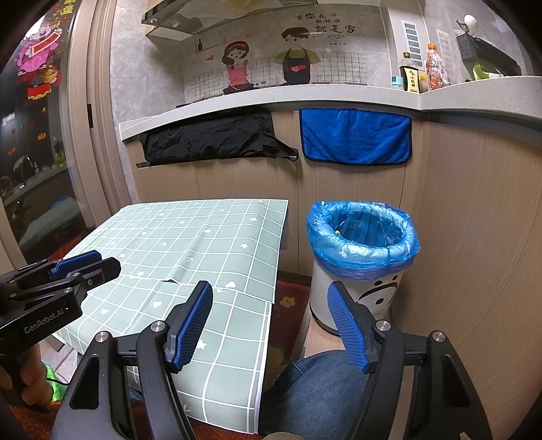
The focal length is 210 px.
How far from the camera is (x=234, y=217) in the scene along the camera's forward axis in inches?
19.35

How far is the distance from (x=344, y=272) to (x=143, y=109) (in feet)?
4.369

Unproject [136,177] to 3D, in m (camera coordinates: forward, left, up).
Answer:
(0.983, 0.754, 0.297)

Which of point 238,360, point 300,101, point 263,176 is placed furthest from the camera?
point 263,176

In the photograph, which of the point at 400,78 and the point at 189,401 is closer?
the point at 189,401

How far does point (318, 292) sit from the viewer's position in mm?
487

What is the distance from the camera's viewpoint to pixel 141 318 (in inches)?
9.76

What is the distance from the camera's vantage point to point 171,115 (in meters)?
0.696

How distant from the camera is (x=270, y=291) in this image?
327mm

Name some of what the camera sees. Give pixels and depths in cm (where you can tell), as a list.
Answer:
- bin [336,232]
- tablecloth [203,244]: 41.2 cm
- jeans-clad knee [314,382]

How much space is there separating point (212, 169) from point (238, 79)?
760mm

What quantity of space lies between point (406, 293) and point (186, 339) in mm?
676

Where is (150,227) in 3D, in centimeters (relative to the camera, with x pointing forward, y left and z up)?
(49.9, 32.0, 0.6)

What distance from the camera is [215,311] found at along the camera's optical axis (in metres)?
0.270

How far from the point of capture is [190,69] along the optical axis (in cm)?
108.9

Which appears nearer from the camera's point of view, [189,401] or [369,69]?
[189,401]

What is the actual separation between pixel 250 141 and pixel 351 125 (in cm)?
34.2

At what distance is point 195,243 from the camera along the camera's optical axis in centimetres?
41.2
